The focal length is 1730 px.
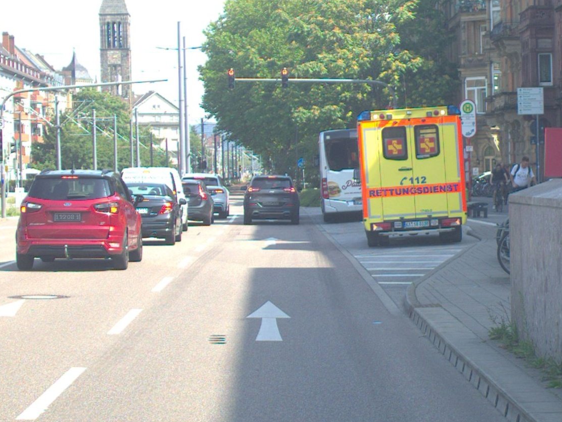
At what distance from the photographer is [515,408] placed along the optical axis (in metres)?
11.1

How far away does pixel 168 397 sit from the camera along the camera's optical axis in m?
12.3

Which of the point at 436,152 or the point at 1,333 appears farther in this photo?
the point at 436,152

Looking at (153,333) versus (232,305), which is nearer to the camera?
(153,333)

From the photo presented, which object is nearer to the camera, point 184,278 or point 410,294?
point 410,294

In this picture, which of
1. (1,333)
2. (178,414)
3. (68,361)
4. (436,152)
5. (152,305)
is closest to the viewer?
(178,414)

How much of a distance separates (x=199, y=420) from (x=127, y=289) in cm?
1229

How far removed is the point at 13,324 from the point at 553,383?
7676 mm

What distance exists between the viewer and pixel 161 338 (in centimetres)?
1660

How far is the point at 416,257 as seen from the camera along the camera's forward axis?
30.7 meters

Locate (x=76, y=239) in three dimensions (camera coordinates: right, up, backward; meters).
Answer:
(-3.19, -0.44, -27.07)

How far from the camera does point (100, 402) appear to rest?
1192 cm

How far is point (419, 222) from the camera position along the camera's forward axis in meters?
34.6

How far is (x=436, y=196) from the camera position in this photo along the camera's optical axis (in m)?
34.7

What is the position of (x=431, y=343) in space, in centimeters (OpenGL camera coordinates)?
(141, -124, -1623)

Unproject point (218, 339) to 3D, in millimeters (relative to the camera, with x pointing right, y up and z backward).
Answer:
(-595, -1212, -16499)

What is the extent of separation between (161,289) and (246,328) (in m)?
5.65

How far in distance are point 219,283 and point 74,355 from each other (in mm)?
9629

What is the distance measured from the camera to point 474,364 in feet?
44.4

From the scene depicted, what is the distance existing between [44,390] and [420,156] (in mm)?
22758

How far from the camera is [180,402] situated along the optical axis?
39.2ft

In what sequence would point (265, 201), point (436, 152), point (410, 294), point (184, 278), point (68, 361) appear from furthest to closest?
1. point (265, 201)
2. point (436, 152)
3. point (184, 278)
4. point (410, 294)
5. point (68, 361)

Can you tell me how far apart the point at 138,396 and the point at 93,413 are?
962 millimetres
